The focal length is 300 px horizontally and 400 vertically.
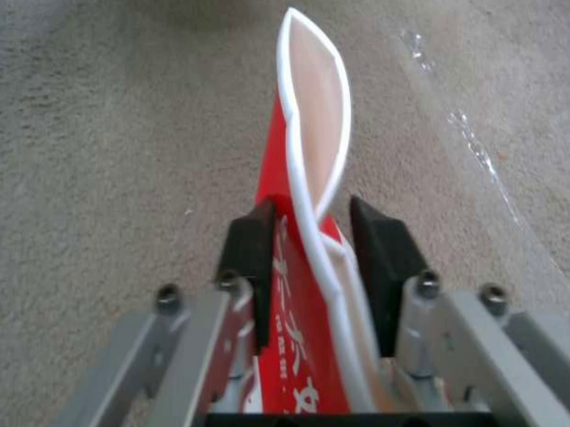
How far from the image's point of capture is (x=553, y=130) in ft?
0.863

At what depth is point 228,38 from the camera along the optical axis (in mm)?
228

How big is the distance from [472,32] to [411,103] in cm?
11.8

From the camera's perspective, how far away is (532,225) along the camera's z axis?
224mm

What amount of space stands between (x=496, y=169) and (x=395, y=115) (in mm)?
89

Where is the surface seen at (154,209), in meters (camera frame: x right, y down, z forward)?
(-0.074, -0.002, 0.168)

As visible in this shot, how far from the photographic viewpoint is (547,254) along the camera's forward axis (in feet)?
0.705

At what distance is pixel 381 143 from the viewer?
228mm

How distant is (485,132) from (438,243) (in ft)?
0.351

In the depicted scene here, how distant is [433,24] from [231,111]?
0.226 m

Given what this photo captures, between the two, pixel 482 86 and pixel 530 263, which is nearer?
pixel 530 263

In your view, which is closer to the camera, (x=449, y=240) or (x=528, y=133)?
(x=449, y=240)

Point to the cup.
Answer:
[311, 179]

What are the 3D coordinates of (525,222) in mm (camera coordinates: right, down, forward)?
(184, 5, 225)

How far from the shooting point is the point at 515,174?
0.241 m

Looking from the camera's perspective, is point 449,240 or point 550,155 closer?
point 449,240

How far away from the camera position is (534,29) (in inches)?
12.34

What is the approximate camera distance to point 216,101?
204 millimetres
